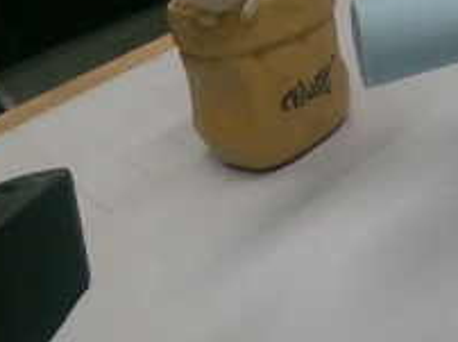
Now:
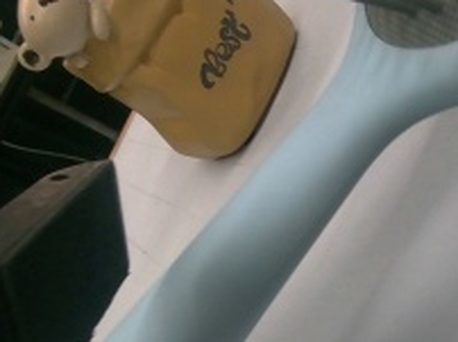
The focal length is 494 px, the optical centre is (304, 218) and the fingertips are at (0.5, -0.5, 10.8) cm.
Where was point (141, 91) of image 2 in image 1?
[229, 74]
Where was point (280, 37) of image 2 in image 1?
[341, 107]
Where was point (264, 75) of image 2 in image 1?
[320, 126]
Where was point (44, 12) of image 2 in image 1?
out of view
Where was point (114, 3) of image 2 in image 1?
[268, 2]
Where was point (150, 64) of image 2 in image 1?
[257, 61]
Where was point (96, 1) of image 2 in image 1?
out of view
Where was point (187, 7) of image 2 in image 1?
[307, 42]
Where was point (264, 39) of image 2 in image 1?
[334, 101]
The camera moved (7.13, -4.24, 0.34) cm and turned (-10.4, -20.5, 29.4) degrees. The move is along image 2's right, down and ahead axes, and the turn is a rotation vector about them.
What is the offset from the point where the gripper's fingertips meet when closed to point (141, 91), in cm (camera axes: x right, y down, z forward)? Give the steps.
Match in image 1: (229, 74)
Lens distortion: small
Without the rotation = (229, 74) rotated by (10.4, 20.5, -29.4) degrees = (313, -9)
Shift in x = 313 − 141 = 172 px
Pixels from centre = 313 − 304 = 9 px
Depth = (focal length × move right − pixels from centre × move ahead) ÷ shift = (494 × 7.13 − 9 × 0.34) ÷ 172 = (3522.22 − 3.06) ÷ 172 = 3519.16 ÷ 172 = 20.5 cm
Right of the camera = (x − centre x) × depth ÷ focal length = (141 − 304) × 20.5 ÷ 494 = -6.8 cm
Down from the camera = (y − centre y) × depth ÷ focal length = (91 − 218) × 20.5 ÷ 494 = -5.3 cm
Offset = (right, down, depth) − fingertips = (-6.8, -5.3, 20.5) − (0.5, -0.5, 10.8) = (-7.3, -4.8, 9.7) cm
Between the fingers? no
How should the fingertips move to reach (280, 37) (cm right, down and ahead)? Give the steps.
Match in image 1: (341, 107)
Lens distortion: small
Without the rotation = (341, 107) rotated by (10.4, 20.5, -29.4) degrees = (436, -55)
Shift in x = 436 − 280 = 156 px
Pixels from centre = 436 − 304 = 132 px
Depth = (focal length × move right − pixels from centre × move ahead) ÷ shift = (494 × 7.13 − 132 × 0.34) ÷ 156 = (3522.22 − 44.88) ÷ 156 = 3477.34 ÷ 156 = 22.3 cm
Right of the camera = (x − centre x) × depth ÷ focal length = (280 − 304) × 22.3 ÷ 494 = -1.1 cm
Down from the camera = (y − centre y) × depth ÷ focal length = (37 − 218) × 22.3 ÷ 494 = -8.2 cm
Offset = (right, down, depth) − fingertips = (-1.1, -8.2, 22.3) − (0.5, -0.5, 10.8) = (-1.6, -7.7, 11.5) cm
Between the fingers? no
